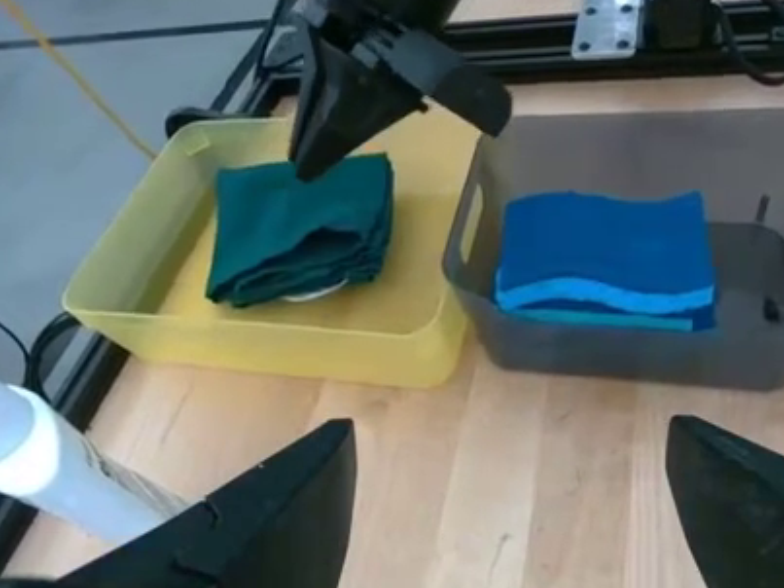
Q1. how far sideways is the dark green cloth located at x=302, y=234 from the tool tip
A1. 111 millimetres to the left

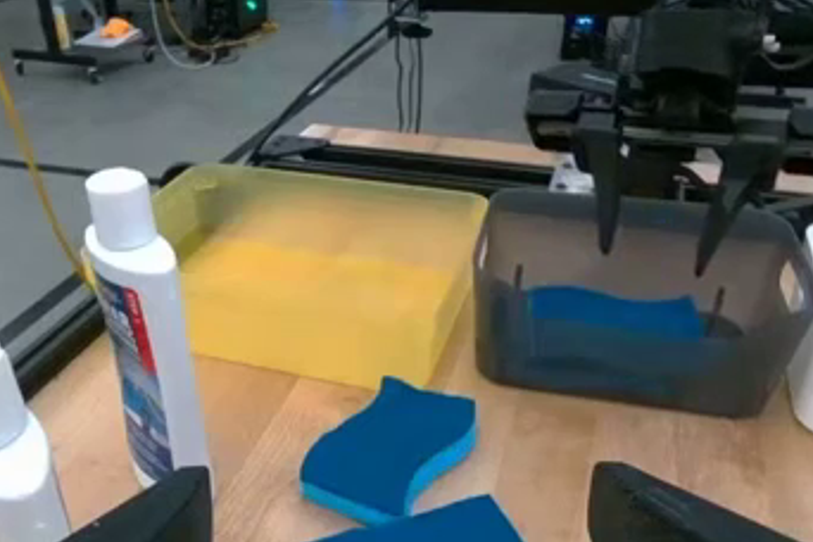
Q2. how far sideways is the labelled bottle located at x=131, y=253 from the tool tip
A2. 96 millimetres to the left

